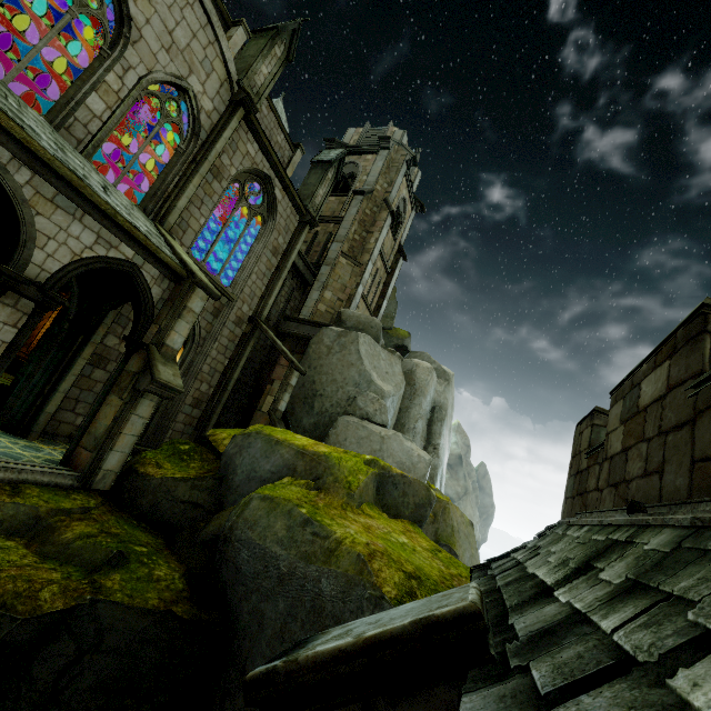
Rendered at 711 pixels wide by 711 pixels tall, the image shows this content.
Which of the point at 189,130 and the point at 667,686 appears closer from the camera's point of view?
the point at 667,686

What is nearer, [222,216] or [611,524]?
[611,524]

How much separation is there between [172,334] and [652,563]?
32.1ft

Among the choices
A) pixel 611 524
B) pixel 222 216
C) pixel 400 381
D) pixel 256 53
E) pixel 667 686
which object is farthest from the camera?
pixel 222 216

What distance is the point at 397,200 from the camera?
960 inches

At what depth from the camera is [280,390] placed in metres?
14.5

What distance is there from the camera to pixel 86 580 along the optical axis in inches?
214

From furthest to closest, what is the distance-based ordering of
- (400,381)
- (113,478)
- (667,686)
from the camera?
(400,381) → (113,478) → (667,686)

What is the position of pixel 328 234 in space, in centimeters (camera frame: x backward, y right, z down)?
(-2209, -169, -749)

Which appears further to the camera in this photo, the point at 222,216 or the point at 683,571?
the point at 222,216

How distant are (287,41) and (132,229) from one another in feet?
40.5

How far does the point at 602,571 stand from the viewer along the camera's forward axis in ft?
8.48

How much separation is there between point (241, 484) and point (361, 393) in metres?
7.70

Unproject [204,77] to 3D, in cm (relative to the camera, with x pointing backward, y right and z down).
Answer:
(-1212, -513, -949)

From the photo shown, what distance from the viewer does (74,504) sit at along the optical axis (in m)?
7.12

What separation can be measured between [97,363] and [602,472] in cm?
1298

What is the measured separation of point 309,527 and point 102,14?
45.0 feet

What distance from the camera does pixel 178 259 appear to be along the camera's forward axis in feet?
32.5

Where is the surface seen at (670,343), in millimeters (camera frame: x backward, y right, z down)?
(-3764, 3334, -123)

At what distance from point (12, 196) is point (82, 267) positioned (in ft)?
5.17

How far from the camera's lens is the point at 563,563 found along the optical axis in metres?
3.45

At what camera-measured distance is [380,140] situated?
23516mm

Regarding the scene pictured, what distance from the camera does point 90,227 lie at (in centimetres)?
759
